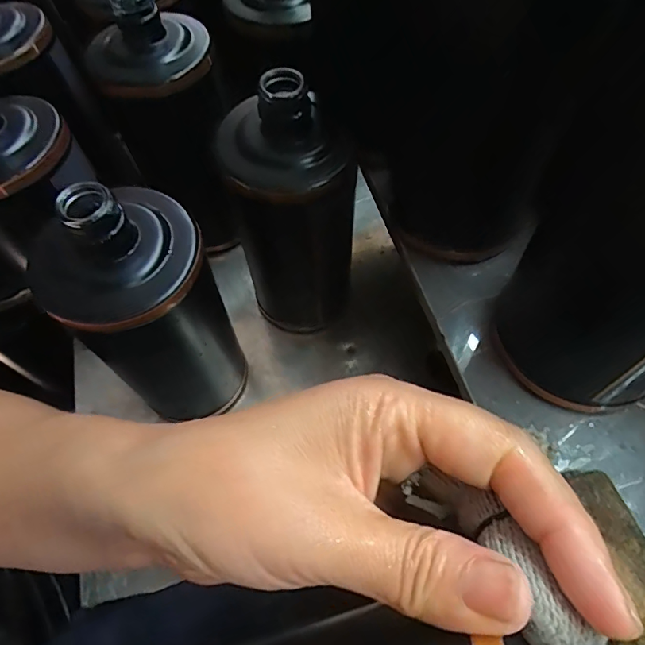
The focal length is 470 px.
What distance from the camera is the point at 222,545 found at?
121 millimetres

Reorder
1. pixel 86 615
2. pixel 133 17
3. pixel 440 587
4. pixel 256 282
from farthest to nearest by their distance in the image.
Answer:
pixel 256 282, pixel 133 17, pixel 86 615, pixel 440 587

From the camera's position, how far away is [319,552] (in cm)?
11.7

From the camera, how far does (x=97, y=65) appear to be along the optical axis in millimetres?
313

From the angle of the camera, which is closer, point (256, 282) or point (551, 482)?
point (551, 482)

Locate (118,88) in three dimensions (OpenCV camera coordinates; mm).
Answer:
(-130, -149, 298)

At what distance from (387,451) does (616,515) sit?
0.07 metres

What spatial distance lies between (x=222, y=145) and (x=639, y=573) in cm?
25.6

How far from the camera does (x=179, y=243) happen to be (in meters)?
0.23

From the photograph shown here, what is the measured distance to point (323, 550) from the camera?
0.12 meters

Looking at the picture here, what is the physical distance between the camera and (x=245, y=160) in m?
0.25

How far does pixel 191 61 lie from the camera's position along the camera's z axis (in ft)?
0.98

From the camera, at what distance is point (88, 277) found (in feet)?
0.73

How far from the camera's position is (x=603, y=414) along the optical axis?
0.22 metres

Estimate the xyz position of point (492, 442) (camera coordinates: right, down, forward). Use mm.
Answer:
(45, 32, 124)

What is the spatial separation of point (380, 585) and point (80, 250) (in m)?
0.19

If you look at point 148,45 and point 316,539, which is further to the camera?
point 148,45

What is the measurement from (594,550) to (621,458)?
0.13 metres

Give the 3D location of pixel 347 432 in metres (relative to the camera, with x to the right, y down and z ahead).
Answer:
(0.007, 0.032, 0.136)

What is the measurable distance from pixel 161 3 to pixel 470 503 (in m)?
0.38

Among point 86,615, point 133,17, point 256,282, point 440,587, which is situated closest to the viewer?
point 440,587

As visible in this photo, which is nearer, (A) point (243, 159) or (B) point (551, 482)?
(B) point (551, 482)

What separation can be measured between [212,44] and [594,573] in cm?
34.2
